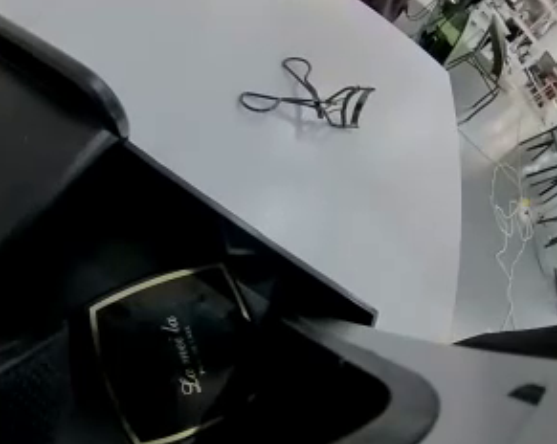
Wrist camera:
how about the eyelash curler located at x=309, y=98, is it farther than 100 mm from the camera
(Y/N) Y
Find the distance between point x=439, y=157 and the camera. 292 mm
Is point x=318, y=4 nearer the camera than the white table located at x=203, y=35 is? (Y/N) N
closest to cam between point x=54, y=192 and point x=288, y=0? point x=54, y=192
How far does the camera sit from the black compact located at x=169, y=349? 102 mm
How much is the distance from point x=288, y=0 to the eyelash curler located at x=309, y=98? 143 mm
